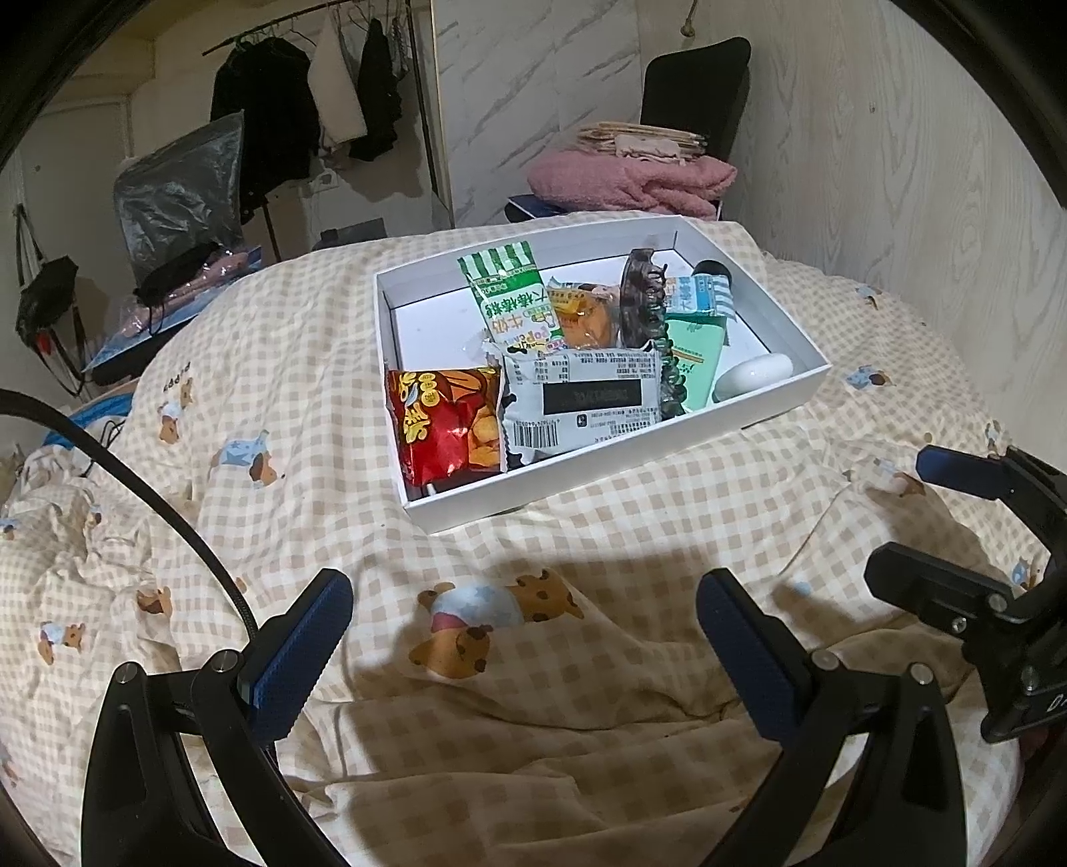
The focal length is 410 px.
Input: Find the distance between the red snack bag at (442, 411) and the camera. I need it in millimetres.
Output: around 188 millimeters
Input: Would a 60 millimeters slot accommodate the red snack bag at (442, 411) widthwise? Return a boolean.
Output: true
